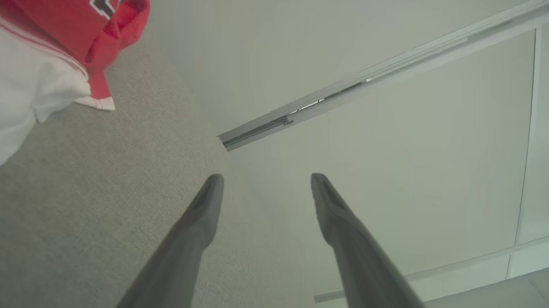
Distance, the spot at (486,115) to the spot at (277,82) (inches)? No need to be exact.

approx 27 in

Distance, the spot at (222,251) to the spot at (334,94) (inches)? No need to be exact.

approx 23 in

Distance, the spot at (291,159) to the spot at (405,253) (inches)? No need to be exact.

approx 28 in

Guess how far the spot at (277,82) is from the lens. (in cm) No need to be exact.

Its depth is about 67 cm.

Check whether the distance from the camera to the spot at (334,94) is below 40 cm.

No.

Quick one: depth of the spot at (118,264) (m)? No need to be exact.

Somewhere near 0.15 m.

